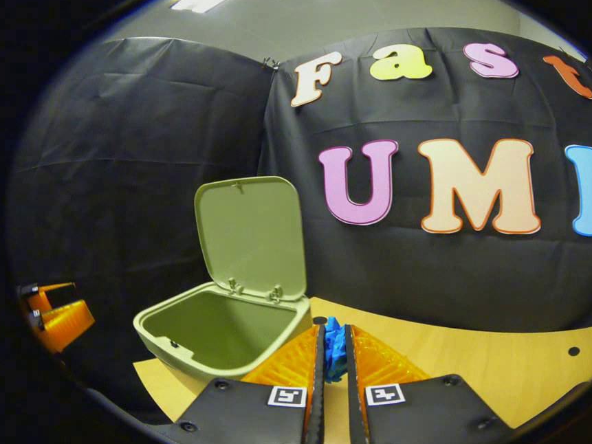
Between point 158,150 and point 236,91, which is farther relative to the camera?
point 236,91

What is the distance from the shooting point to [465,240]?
0.465 m

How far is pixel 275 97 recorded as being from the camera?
1.099 meters

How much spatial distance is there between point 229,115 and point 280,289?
109.9 cm

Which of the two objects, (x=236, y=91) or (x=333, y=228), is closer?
(x=333, y=228)

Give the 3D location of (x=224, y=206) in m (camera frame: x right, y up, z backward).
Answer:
(-0.099, 0.026, -0.304)

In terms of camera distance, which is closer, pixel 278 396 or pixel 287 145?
pixel 278 396

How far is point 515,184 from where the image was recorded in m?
0.360

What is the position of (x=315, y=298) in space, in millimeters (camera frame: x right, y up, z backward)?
(66, -318, -790)

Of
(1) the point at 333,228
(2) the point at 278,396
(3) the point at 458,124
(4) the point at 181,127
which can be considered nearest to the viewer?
(2) the point at 278,396

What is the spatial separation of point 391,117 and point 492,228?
498mm

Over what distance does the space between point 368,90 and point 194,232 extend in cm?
96.3

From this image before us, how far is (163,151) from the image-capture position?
0.884 m

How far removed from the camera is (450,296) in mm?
487

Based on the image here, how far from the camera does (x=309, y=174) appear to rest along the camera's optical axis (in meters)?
0.872

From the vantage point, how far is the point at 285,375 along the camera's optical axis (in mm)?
76

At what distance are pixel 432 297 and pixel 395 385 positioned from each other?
24.04 inches

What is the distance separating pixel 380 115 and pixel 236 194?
0.628 meters

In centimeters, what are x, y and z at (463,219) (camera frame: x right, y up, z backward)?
(42.6, 1.9, -47.1)

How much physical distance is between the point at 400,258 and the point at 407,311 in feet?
0.627

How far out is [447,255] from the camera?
0.498m

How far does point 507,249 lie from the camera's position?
375 mm

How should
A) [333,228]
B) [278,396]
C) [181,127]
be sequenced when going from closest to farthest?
[278,396] → [333,228] → [181,127]
